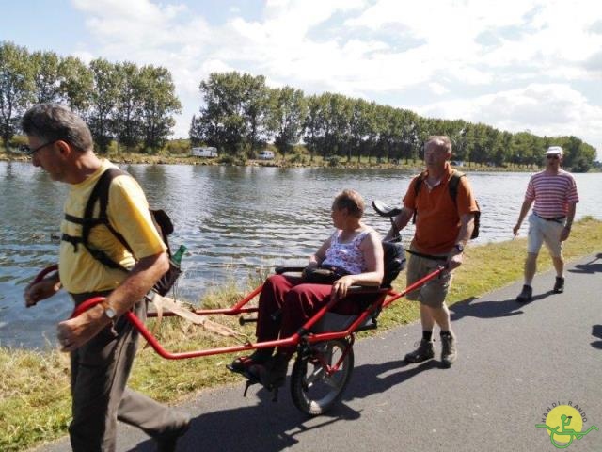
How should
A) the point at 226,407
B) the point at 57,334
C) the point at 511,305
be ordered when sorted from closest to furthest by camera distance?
the point at 57,334 → the point at 226,407 → the point at 511,305

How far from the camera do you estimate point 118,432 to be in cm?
348

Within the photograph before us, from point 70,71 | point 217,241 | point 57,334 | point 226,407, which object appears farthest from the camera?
point 70,71

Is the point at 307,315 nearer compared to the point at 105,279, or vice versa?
the point at 105,279

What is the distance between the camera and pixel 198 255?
13805 mm

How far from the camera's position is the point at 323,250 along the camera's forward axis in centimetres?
444

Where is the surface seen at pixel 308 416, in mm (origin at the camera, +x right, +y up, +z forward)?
(65, -1555, 3885)

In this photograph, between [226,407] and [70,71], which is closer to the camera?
[226,407]

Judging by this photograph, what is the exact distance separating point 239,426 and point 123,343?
152cm

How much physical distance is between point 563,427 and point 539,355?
58.4 inches

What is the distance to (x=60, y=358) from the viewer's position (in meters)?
4.82

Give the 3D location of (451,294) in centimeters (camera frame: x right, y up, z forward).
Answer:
(245, -112, 779)

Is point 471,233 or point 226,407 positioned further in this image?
point 471,233

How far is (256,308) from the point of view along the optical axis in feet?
12.5

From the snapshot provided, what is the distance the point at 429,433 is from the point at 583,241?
1312 cm

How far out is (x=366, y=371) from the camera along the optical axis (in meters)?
4.83

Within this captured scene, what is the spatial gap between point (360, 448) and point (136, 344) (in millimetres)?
1847

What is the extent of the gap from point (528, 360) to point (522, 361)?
0.27ft

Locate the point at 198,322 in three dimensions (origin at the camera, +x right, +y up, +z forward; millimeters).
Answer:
(-600, -562, 2771)

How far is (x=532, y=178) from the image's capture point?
805 cm

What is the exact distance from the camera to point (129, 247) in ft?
7.91

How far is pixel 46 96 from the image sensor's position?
6981 centimetres

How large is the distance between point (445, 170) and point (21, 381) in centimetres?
445
